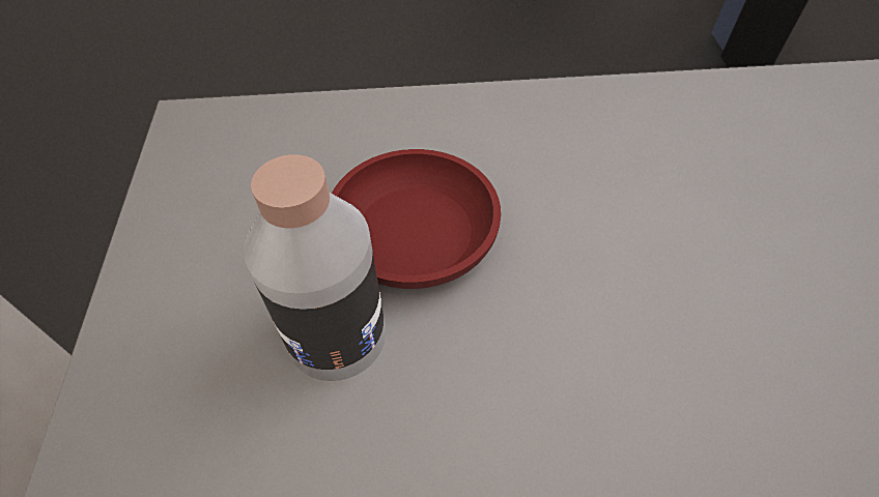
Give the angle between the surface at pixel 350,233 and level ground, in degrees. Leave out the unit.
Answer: 58
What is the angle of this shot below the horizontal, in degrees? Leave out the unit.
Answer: 53
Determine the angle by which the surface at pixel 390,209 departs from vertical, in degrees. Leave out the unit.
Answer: 90
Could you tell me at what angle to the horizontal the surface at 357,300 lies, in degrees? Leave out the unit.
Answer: 90
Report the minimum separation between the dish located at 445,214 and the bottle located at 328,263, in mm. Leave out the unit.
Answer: 5
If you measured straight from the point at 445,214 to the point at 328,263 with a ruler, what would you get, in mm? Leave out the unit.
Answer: 158
